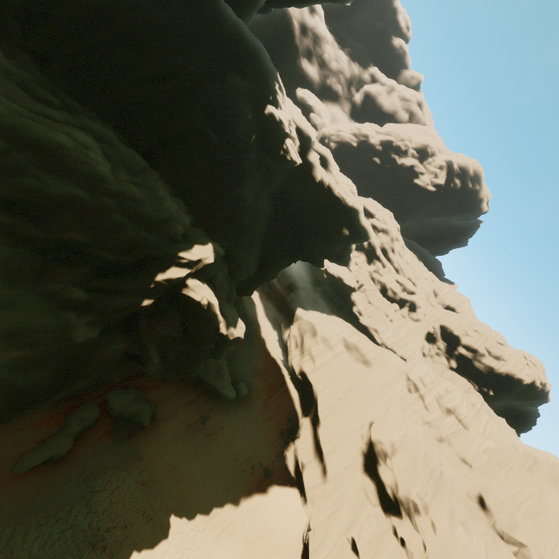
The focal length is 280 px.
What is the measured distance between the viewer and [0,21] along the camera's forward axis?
12.1 meters

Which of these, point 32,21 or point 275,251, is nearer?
point 32,21

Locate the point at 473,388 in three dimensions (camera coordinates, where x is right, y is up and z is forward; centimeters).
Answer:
(2855, -1598, 4106)

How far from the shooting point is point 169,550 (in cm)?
1641

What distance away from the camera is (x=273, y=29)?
68.2m

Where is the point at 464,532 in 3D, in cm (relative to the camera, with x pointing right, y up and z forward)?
(1297, -1775, 1962)

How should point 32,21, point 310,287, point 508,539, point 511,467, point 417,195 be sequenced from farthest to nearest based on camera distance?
point 417,195 → point 310,287 → point 511,467 → point 508,539 → point 32,21

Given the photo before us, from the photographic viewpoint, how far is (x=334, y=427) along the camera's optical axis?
2692 cm

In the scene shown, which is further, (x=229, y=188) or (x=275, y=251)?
(x=275, y=251)

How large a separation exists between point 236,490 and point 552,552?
2288 centimetres

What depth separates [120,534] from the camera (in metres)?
15.4

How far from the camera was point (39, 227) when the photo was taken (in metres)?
10.6

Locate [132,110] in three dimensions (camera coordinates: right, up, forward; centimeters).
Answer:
(-820, 942, 1557)

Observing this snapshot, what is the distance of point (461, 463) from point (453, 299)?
35.7 meters

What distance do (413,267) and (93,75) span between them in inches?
2187

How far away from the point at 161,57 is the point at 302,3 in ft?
131

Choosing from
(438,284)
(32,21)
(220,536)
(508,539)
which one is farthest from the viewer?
(438,284)

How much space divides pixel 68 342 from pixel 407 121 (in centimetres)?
9086

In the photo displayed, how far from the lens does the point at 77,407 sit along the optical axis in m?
15.6

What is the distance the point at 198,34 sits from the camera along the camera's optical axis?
1518 centimetres

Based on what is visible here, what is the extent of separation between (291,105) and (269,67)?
14.5 ft

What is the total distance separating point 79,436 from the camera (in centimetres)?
1565

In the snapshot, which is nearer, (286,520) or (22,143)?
(22,143)
